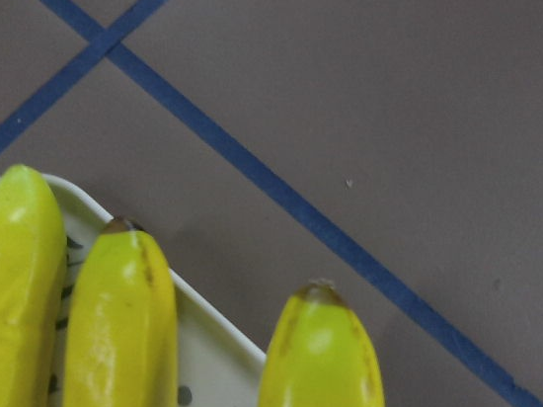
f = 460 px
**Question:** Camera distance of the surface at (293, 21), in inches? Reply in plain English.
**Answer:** Depth: 8.9 in.

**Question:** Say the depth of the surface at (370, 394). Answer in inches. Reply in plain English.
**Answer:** Estimated at 5.1 in.

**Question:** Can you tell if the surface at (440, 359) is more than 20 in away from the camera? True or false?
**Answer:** False

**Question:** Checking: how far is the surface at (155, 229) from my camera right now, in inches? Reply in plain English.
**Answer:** Looks like 7.8 in.

